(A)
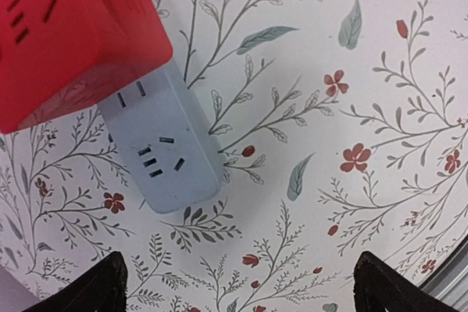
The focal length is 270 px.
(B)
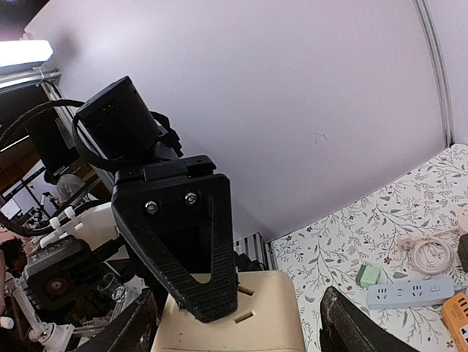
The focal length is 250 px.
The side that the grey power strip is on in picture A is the left.
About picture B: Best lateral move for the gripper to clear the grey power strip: left.
